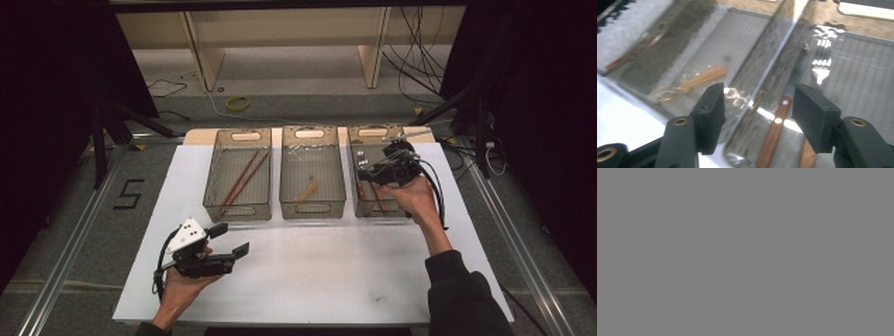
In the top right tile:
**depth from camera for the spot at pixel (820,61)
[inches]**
9.4 in

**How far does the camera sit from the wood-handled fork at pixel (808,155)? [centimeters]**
18.0 cm

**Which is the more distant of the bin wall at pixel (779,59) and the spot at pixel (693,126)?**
the bin wall at pixel (779,59)

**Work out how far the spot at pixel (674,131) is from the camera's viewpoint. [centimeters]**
6.1 cm

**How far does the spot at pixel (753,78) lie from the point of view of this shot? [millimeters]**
217 mm

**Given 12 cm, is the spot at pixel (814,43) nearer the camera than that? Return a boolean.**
false

